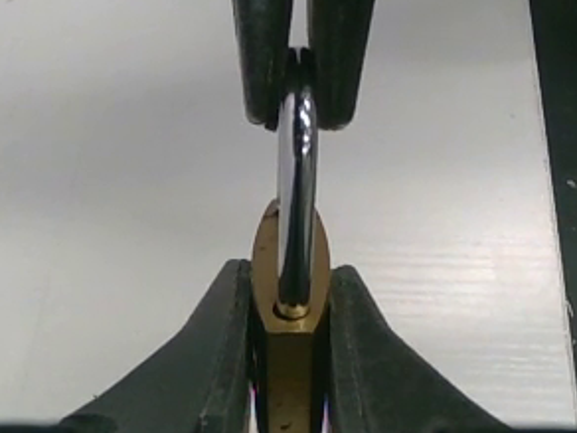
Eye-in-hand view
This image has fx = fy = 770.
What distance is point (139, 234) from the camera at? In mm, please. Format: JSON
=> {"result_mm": 301}
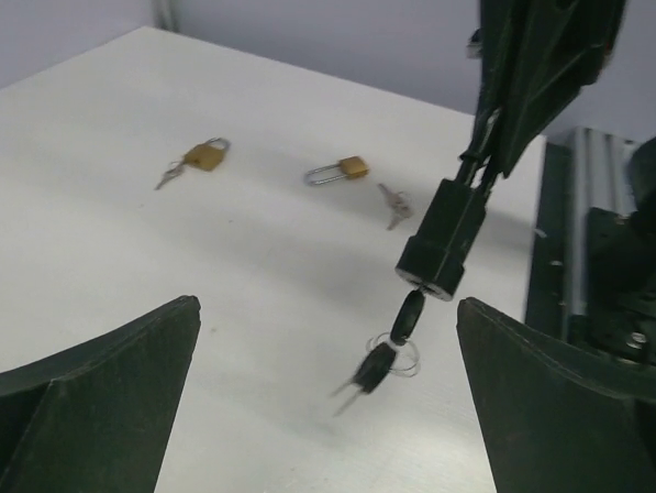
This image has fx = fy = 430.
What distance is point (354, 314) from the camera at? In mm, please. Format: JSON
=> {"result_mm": 368}
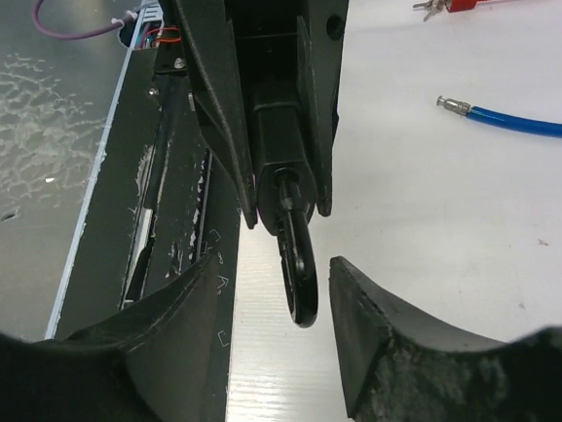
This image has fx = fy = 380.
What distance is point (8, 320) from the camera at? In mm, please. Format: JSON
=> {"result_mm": 350}
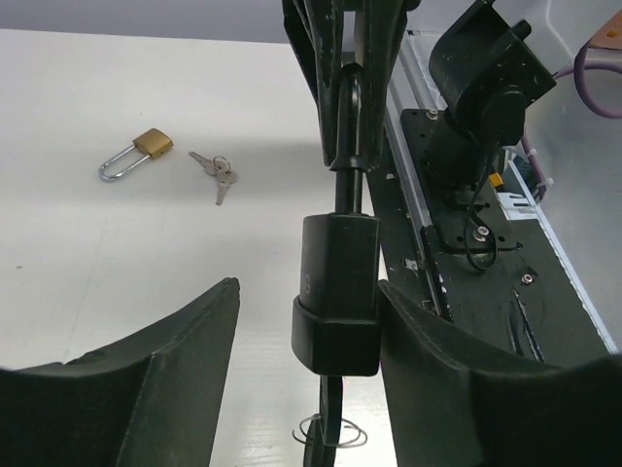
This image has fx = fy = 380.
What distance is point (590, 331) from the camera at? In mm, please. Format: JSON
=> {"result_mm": 300}
